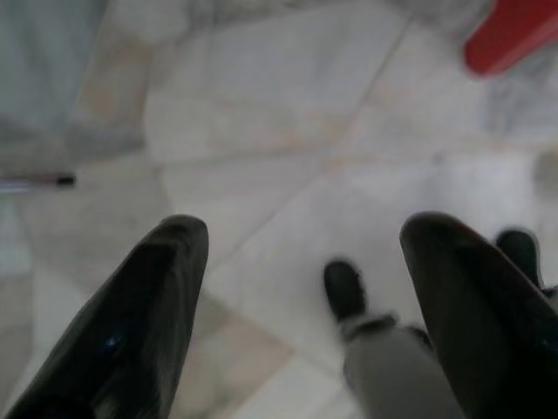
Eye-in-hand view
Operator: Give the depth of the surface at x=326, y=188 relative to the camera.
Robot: ~64.9 cm
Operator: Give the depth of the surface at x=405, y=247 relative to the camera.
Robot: ~10.0 cm
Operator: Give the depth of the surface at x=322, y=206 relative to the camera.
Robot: ~65.0 cm
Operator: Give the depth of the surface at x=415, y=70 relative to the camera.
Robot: ~62.8 cm
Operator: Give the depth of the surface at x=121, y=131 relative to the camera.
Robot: ~70.6 cm
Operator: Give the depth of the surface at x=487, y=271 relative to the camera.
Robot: ~6.7 cm
